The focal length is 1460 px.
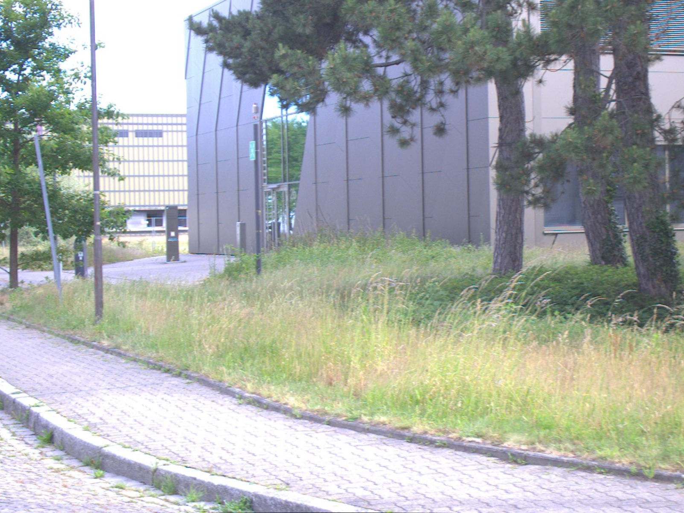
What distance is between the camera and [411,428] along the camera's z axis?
9957 mm

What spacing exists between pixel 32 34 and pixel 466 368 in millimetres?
20566

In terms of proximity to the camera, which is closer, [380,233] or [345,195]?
[380,233]

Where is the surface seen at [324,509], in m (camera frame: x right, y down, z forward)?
(-0.10, 1.37, 8.03)

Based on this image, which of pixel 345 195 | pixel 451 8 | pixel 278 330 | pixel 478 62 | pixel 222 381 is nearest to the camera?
pixel 222 381

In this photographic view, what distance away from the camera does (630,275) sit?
986 inches

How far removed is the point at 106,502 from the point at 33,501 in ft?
1.40

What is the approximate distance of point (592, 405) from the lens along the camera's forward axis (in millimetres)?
9650

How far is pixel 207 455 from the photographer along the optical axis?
31.9ft

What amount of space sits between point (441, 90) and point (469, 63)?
2.07 meters

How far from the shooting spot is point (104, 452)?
10.2m

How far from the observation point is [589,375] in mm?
10120

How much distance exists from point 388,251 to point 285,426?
961 inches

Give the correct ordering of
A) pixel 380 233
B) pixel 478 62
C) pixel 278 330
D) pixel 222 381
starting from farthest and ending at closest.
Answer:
1. pixel 380 233
2. pixel 478 62
3. pixel 278 330
4. pixel 222 381

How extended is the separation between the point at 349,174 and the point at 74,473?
36339mm

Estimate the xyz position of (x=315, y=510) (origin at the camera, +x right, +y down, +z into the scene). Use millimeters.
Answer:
(-145, 1384, 8039)

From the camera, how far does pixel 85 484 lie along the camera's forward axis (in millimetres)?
9433

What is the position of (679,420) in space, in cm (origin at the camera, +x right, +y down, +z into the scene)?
(211, 102, 918)

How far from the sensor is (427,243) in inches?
1405

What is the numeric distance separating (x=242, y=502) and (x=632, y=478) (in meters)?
2.25

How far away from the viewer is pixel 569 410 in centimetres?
983

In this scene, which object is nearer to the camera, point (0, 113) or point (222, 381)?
point (222, 381)
